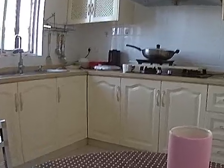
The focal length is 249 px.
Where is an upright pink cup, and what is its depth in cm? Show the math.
Location: (187, 164)
Endpoints: (166, 157), (210, 161)
Apparent size = √((210 − 166)² + (161 − 157)²) = 44 px
True size ≈ 7.8 cm
Depth = focal length × true size / apparent size = 249 × 7.8 / 44 = 44.1 cm
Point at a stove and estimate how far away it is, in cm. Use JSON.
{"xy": [171, 71], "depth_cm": 216.8}
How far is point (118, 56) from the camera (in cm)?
270.2
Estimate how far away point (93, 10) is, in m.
2.556
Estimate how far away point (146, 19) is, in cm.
256.2
